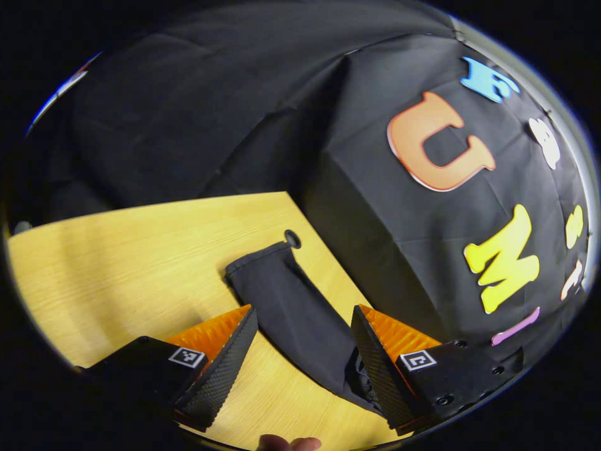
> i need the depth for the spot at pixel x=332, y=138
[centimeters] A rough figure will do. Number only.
49
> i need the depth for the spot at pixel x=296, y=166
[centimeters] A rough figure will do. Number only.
56
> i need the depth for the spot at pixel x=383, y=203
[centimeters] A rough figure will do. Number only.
48
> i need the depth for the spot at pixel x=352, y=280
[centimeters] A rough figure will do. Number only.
58
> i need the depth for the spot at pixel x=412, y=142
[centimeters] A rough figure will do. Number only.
43
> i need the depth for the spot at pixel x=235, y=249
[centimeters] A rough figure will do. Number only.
30
